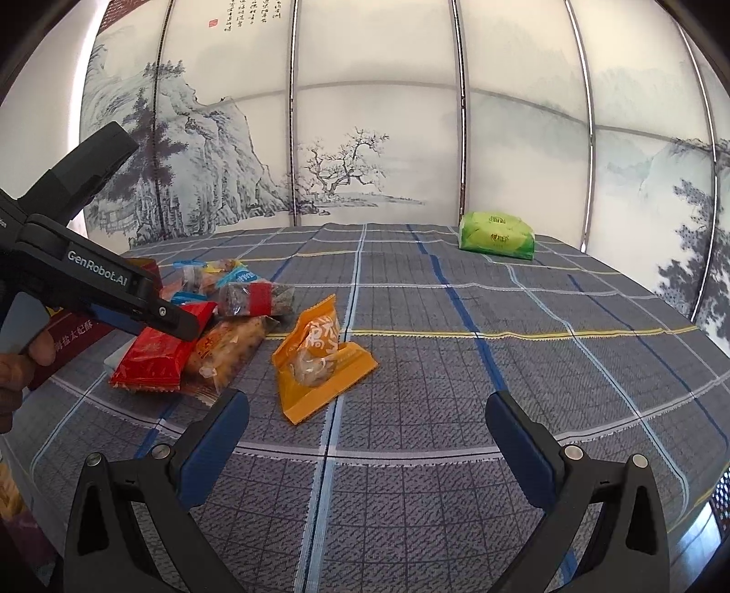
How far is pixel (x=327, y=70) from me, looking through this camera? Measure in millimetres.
Close to 583 millimetres.
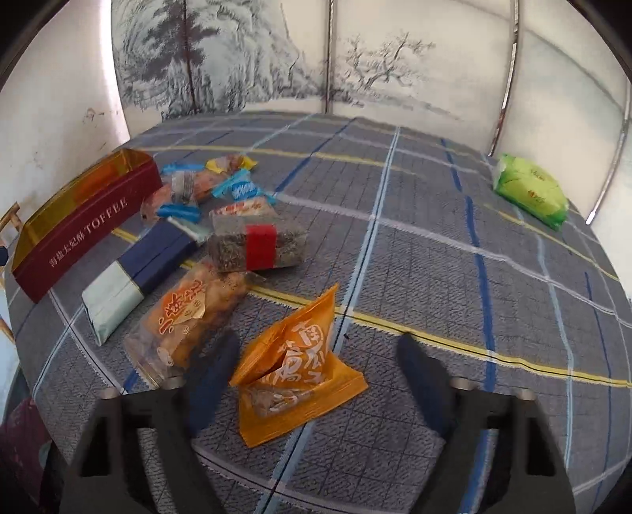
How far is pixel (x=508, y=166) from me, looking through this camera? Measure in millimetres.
Close to 249 millimetres.
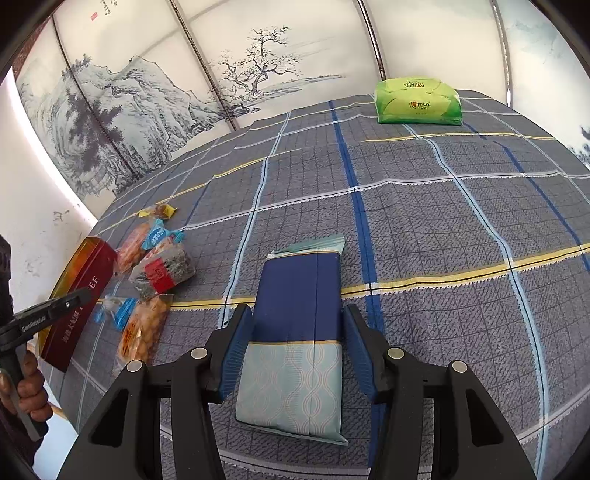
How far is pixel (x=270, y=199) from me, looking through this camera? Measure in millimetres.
Close to 233 millimetres.
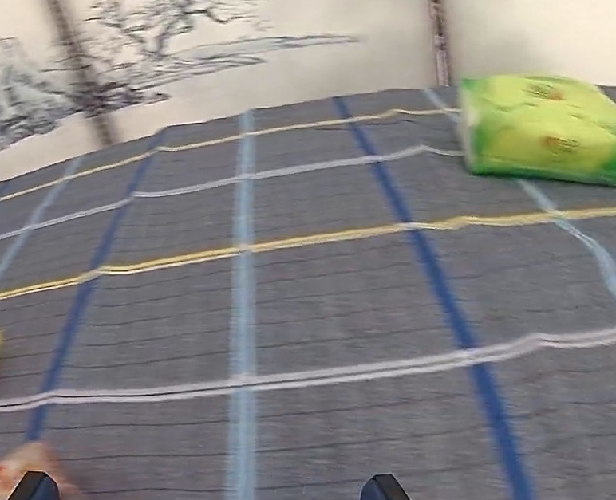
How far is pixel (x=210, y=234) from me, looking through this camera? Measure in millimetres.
Close to 324 millimetres.
